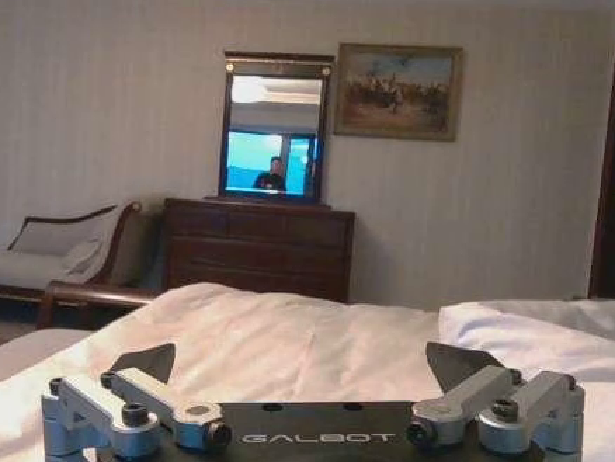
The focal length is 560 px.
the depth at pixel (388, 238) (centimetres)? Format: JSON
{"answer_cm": 376}

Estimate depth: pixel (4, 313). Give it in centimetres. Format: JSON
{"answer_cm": 349}

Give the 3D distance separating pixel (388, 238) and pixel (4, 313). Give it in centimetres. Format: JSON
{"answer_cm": 257}

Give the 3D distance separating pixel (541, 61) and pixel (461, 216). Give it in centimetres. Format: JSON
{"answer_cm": 111}

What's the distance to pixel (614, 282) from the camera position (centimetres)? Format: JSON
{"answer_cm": 348}

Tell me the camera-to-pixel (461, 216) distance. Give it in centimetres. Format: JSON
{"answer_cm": 372}

